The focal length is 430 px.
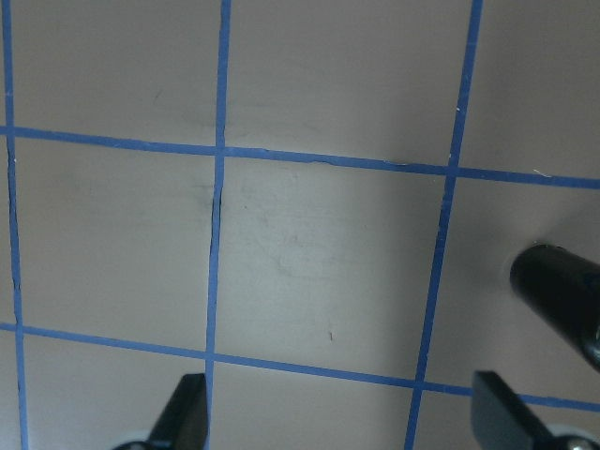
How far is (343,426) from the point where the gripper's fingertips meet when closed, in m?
0.388

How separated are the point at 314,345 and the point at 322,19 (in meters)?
0.344

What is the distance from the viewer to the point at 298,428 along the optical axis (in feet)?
1.679

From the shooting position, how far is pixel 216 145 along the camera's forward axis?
0.458 metres

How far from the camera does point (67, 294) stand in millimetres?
511

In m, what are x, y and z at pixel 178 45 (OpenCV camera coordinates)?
(-0.128, -0.183, 0.443)

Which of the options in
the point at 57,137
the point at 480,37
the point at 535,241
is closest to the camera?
the point at 480,37

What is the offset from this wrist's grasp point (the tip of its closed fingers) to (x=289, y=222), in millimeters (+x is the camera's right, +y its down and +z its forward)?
(-28, -60, 305)

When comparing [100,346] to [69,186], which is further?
[100,346]

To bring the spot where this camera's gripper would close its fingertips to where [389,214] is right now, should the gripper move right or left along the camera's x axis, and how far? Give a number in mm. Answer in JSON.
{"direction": "right", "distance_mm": 77}

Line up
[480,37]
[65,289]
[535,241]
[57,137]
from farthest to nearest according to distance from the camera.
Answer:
[65,289] > [57,137] > [535,241] > [480,37]

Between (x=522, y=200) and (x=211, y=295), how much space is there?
0.346 meters

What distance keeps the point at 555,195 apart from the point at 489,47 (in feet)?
0.522

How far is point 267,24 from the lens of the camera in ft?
1.409

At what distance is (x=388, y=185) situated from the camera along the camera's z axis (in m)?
0.447

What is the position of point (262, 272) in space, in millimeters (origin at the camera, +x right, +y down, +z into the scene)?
(-47, 53, 480)

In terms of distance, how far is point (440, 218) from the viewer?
44.8 cm

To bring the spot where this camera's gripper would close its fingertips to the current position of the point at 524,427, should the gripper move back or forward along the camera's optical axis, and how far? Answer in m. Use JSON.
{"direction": "back", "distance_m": 0.049}

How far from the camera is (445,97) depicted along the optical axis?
0.424 metres

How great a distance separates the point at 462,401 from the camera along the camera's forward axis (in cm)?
48.2

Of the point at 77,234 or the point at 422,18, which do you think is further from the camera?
the point at 77,234

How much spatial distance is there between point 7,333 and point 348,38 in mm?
528

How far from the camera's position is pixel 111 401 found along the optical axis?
20.98 inches

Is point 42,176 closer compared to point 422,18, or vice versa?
point 422,18

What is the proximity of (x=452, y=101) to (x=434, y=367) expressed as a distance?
284 mm

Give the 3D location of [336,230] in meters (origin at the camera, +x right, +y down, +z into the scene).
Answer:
(0.034, 0.006, 0.462)

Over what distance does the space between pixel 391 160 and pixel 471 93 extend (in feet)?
0.324
